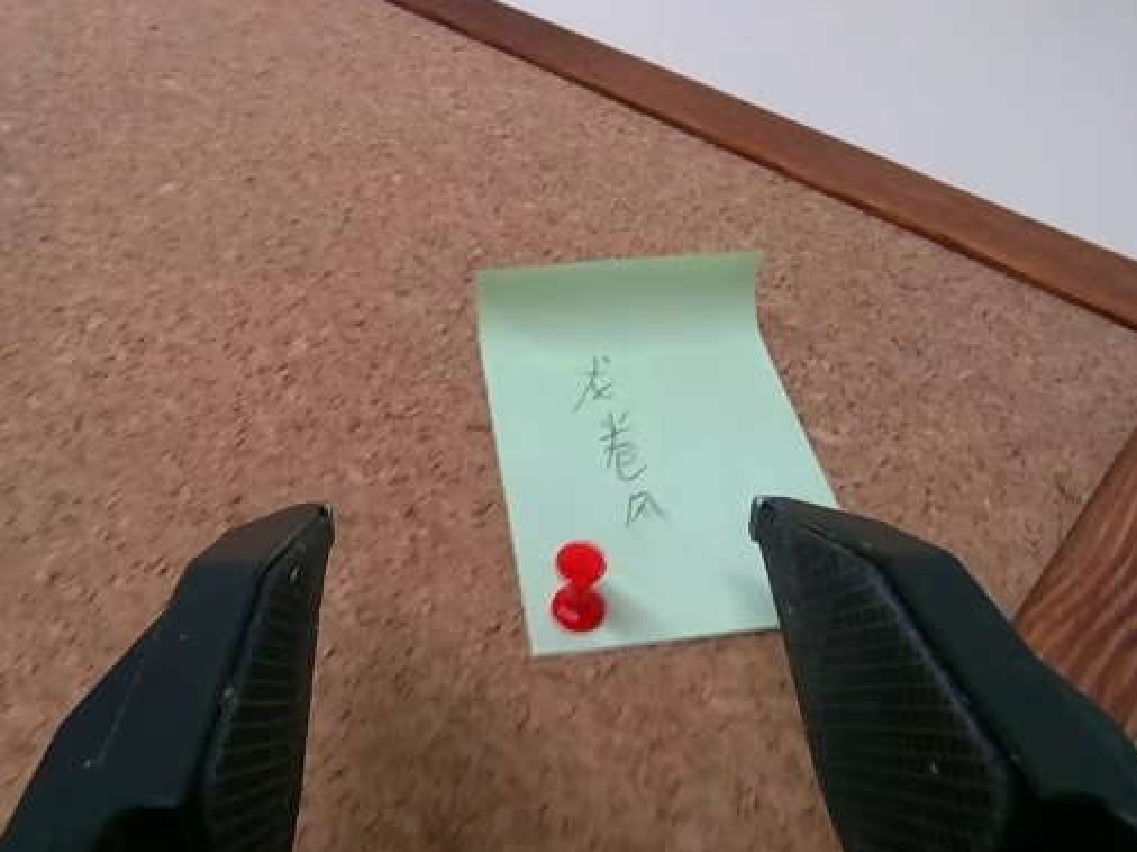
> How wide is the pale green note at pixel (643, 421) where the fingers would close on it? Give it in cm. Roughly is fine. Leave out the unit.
5
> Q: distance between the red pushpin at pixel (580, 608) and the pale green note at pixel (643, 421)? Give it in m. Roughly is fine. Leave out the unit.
0.04
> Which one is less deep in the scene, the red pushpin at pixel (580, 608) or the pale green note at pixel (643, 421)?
red pushpin
